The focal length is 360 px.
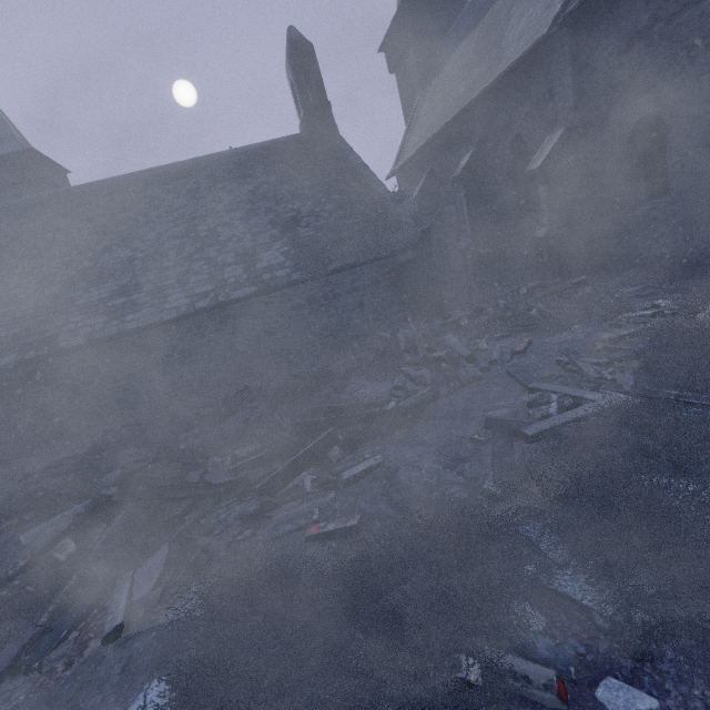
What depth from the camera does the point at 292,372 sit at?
408 inches

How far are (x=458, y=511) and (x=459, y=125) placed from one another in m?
16.1

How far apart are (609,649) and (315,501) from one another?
312cm

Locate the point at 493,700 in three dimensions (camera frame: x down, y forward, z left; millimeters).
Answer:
(2228, 2289, -891)

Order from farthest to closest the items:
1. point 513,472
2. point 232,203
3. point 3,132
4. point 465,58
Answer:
point 3,132, point 465,58, point 232,203, point 513,472

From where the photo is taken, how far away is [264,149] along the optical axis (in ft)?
52.0

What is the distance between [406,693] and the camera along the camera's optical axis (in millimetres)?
2361

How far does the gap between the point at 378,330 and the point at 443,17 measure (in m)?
20.3

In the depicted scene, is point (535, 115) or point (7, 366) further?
point (535, 115)

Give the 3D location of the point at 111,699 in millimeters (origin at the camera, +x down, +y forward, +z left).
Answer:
(2865, 2953, 2026)

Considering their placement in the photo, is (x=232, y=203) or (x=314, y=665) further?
(x=232, y=203)

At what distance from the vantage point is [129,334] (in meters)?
10.5

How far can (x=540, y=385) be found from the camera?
18.6ft

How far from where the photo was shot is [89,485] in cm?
647

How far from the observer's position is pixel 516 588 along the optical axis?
9.06 ft

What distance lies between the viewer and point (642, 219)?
938 centimetres

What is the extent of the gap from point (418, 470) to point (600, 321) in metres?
6.26

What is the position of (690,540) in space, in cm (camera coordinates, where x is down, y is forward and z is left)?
(140, 267, -253)

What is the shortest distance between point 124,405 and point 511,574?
11.7 metres

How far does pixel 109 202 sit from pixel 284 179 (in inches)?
280

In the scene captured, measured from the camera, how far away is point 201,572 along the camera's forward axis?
3617 millimetres

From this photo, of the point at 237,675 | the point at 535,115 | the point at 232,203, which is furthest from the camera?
the point at 232,203

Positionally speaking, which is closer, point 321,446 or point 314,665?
point 314,665
